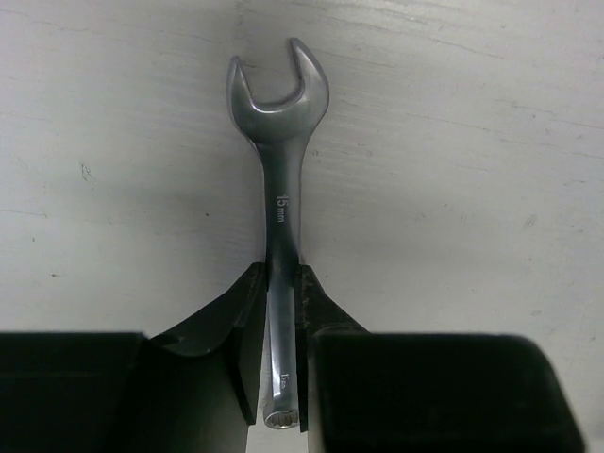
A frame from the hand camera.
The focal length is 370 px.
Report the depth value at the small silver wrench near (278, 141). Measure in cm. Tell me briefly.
From the lens, the small silver wrench near (278, 141) is about 12.1 cm away.
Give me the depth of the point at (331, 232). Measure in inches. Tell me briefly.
In this image, the depth of the point at (331, 232) is roughly 5.6 in.
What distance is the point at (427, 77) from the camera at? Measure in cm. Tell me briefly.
The estimated depth of the point at (427, 77) from the camera is 11.4 cm.
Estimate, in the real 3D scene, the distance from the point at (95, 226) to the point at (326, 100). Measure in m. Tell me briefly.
The estimated distance from the point at (326, 100) to the point at (95, 226) is 0.096 m.
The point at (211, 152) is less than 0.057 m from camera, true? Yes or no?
No.
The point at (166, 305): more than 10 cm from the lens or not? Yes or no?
Yes.
